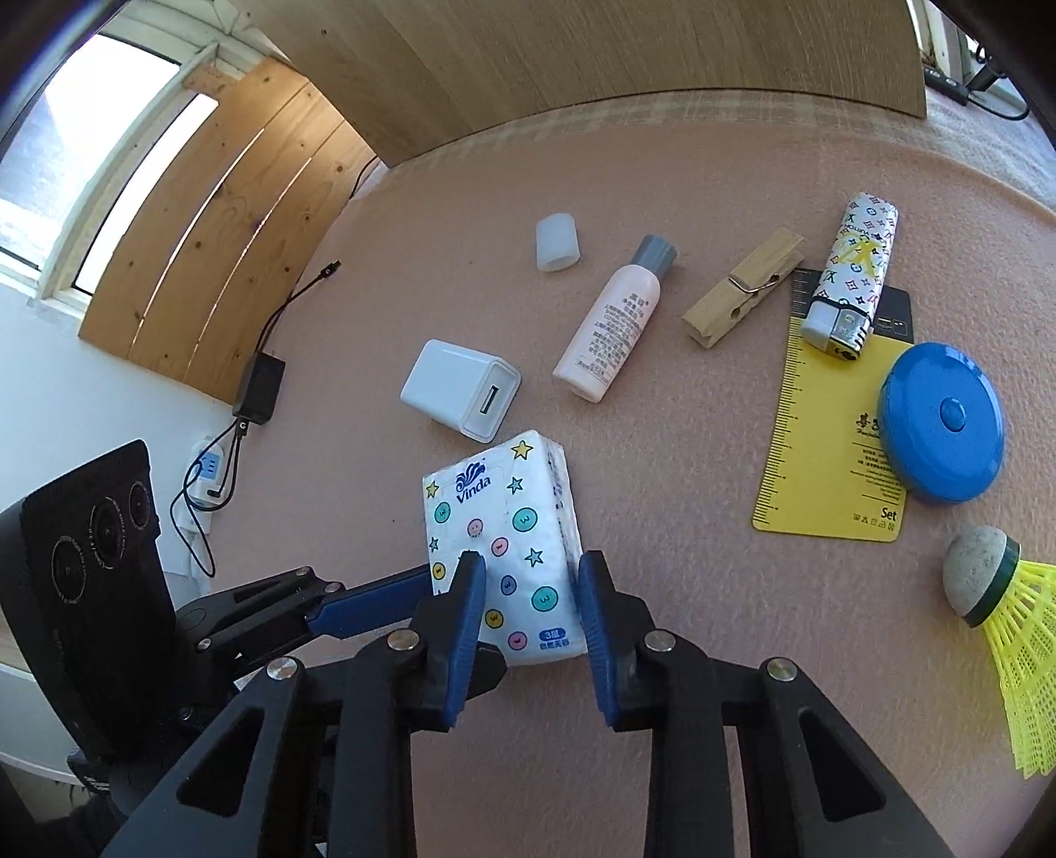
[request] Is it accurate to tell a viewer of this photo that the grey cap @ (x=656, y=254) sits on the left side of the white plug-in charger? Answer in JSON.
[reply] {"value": "no"}
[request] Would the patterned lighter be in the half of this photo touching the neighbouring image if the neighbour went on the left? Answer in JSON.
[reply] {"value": "no"}
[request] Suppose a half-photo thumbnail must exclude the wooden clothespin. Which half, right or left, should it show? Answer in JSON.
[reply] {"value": "left"}
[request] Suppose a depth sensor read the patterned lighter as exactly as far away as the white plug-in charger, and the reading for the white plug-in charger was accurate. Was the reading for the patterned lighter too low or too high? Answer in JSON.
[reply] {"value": "too high"}
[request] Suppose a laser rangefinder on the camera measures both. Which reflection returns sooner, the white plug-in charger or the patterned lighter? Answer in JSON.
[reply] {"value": "the patterned lighter"}
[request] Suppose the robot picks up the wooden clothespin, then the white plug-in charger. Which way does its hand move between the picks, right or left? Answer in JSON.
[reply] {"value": "left"}
